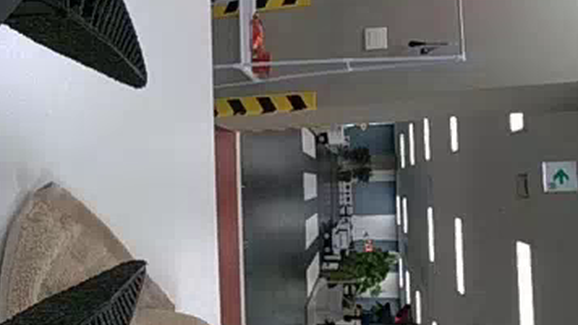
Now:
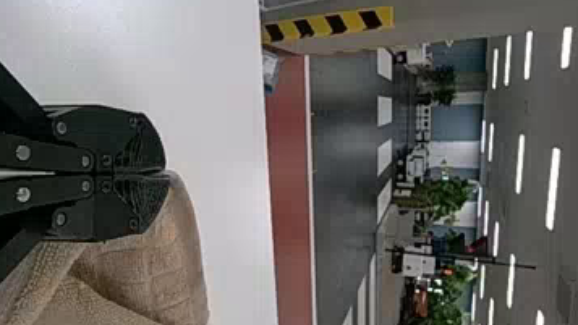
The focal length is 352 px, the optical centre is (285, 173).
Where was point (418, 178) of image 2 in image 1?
[344, 251]
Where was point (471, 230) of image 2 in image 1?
[396, 301]
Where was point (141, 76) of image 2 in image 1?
[122, 125]
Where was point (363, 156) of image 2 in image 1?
[291, 229]
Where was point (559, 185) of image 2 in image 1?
[464, 251]
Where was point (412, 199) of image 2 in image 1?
[339, 272]
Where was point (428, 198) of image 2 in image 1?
[354, 270]
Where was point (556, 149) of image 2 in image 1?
[457, 219]
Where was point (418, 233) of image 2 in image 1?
[347, 307]
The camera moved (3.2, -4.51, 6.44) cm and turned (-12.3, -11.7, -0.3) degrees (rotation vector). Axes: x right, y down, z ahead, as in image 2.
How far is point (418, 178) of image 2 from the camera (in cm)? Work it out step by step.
In image 1: (344, 251)
Lens distortion: small
With the camera's turn undone = (344, 251) rotated by (12.3, 11.7, 0.3) degrees = (419, 177)
Shift in x = 419 − 418 = 1 px, too small to triangulate
Depth by eye ≈ 898.8 cm
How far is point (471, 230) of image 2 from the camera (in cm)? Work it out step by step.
In image 1: (396, 301)
Lens distortion: small
With the camera's turn undone = (396, 301) rotated by (12.3, 11.7, 0.3) degrees = (472, 228)
Shift in y = 228 − 230 = -2 px, too small to triangulate
Depth by eye ≈ 1018.1 cm
